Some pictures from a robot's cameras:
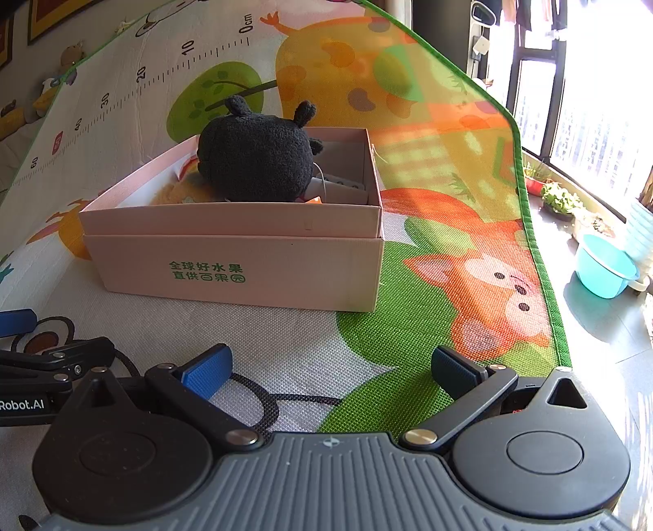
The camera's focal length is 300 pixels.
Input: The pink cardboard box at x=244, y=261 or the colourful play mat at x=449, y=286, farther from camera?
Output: That's the colourful play mat.
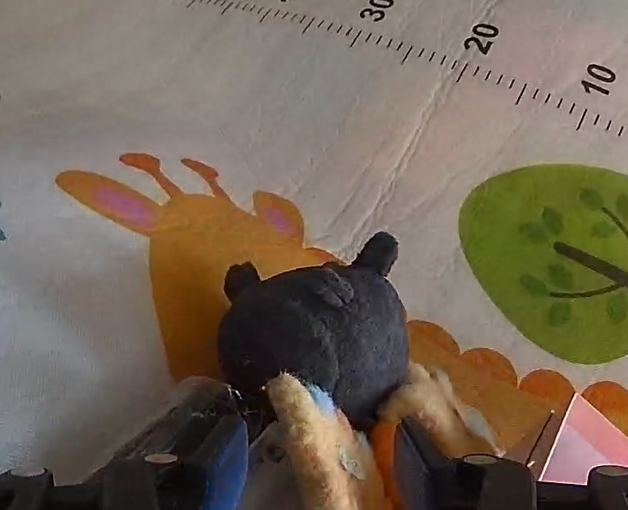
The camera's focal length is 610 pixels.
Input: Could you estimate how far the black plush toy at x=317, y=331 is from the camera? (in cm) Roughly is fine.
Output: I'd say 22 cm.
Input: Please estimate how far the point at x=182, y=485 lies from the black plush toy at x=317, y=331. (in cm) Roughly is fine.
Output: They're about 13 cm apart.
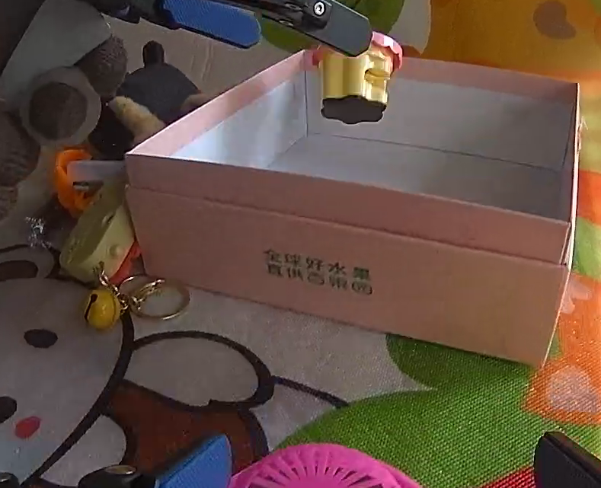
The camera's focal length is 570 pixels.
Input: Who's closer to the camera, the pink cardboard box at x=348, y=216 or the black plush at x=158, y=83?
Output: The pink cardboard box, it seems.
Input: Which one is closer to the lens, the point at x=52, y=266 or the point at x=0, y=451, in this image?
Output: It looks like the point at x=0, y=451 is nearer.
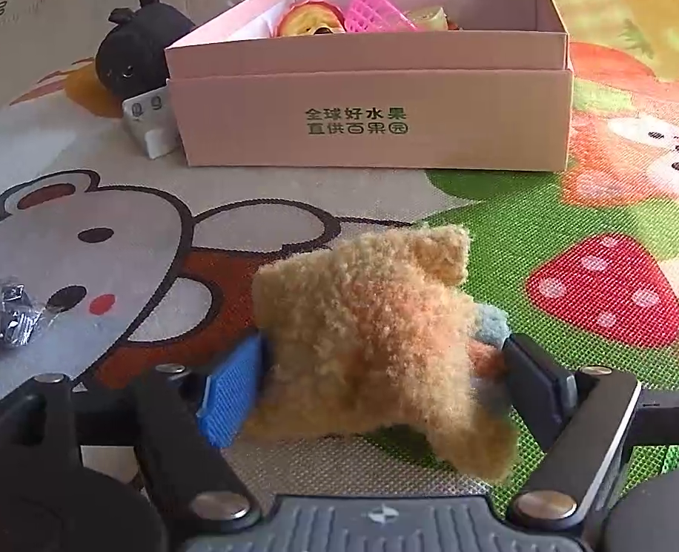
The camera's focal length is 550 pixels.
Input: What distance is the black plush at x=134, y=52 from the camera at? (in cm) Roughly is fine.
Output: Maybe 35 cm.
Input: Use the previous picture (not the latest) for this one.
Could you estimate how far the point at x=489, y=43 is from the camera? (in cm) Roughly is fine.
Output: About 42 cm from the camera.
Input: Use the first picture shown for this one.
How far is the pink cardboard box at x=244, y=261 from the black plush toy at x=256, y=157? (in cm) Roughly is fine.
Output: Estimated: 7 cm.
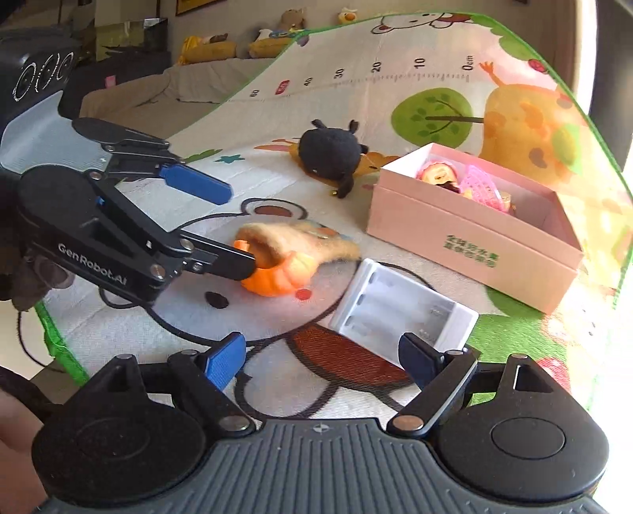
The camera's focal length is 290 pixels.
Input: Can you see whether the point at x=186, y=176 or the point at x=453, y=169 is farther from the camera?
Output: Farther: the point at x=453, y=169
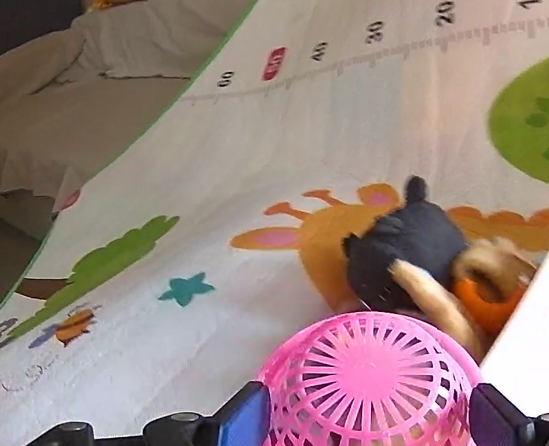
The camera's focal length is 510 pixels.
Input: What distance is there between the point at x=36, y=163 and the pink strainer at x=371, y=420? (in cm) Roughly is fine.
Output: I get 136 cm.
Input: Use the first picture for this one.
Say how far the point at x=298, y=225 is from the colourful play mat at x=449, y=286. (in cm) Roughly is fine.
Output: My estimate is 12 cm.
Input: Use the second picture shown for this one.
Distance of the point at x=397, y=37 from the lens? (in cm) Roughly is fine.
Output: The camera is 48 cm from the point at x=397, y=37.
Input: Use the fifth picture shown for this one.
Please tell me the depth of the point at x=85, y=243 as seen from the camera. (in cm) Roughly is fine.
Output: Depth: 9 cm.
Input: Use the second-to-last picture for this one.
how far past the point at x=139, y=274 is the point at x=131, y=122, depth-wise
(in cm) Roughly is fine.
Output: About 112 cm further away.
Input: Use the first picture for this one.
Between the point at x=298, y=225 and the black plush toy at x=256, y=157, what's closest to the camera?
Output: the point at x=298, y=225
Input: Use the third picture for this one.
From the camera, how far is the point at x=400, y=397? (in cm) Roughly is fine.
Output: Around 21 cm.
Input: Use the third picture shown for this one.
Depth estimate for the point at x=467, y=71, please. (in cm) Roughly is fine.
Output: Close to 35 cm.
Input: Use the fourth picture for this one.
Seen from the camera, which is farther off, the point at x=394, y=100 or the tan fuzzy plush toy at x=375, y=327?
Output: It would be the point at x=394, y=100.
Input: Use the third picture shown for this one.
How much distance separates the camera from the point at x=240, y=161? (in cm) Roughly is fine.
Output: Somewhere near 34 cm.
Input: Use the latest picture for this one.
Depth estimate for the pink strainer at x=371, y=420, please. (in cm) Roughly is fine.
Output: It's about 12 cm away.
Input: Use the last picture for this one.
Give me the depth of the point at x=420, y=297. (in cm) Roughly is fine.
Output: The camera is 26 cm from the point at x=420, y=297.
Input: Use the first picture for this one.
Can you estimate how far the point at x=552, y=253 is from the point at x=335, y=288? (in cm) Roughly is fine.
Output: 153 cm or so.
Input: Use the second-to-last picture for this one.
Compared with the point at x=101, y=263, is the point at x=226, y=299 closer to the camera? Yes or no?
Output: no
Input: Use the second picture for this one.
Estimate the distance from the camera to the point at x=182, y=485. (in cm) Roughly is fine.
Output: About 9 cm from the camera.
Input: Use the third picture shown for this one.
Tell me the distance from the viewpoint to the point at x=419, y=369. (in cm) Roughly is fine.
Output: 22 cm or so.
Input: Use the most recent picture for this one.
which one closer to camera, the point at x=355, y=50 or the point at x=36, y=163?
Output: The point at x=355, y=50, it seems.
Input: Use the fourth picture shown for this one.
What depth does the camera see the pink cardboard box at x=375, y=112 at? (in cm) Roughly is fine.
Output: Depth: 24 cm.
